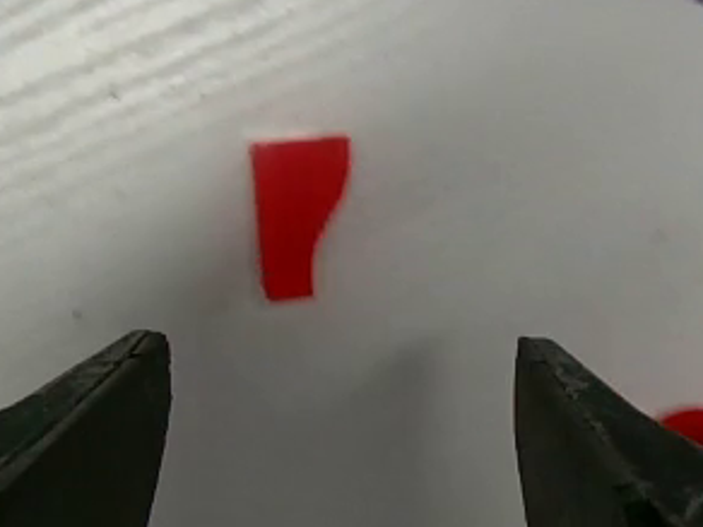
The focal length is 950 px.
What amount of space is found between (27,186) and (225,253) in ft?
0.138

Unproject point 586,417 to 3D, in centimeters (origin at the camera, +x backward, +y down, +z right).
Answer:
(-10.5, 1.7, 2.6)

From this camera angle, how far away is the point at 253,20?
194mm

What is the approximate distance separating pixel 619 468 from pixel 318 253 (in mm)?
119

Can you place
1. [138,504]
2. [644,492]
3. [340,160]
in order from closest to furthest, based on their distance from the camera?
[644,492] < [138,504] < [340,160]

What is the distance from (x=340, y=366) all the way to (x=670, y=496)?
128 millimetres

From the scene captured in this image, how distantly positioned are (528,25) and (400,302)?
0.217 ft

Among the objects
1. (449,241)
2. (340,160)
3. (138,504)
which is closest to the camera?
(138,504)

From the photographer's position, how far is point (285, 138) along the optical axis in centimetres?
19.8

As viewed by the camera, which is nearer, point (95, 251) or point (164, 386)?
point (164, 386)

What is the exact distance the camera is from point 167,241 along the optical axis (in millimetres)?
198

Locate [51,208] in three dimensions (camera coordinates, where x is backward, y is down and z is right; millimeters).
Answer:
(-193, -11, -61)

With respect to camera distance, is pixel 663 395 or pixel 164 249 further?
pixel 663 395

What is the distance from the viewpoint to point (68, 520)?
0.340ft

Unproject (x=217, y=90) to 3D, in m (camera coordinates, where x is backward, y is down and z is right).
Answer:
(-0.195, -0.036, -0.027)

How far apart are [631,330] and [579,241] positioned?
25 mm

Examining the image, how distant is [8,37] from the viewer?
18.8 centimetres

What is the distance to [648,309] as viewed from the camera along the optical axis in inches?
8.50

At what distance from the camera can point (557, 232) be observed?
0.210 m

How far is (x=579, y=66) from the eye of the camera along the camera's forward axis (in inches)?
8.10

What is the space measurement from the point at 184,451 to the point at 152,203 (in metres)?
0.054

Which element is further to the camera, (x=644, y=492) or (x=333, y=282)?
(x=333, y=282)

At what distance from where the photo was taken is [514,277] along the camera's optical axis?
0.689 feet
